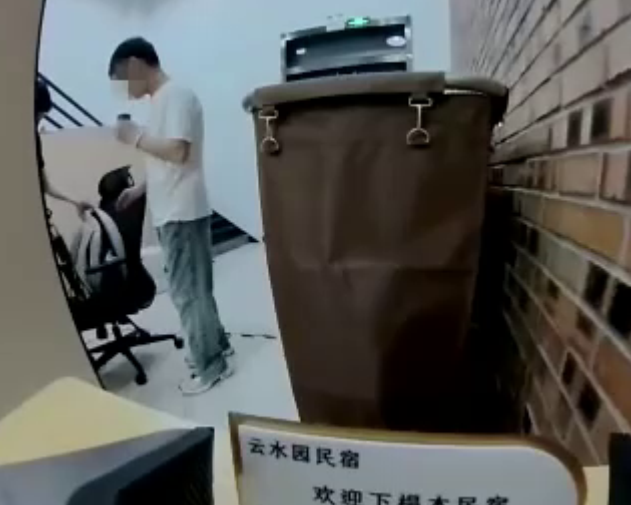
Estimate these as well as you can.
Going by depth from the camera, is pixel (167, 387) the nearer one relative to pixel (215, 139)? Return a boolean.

true

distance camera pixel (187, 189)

around 130 centimeters

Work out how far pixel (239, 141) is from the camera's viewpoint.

around 470 centimeters

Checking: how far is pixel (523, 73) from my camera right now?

around 48 centimeters

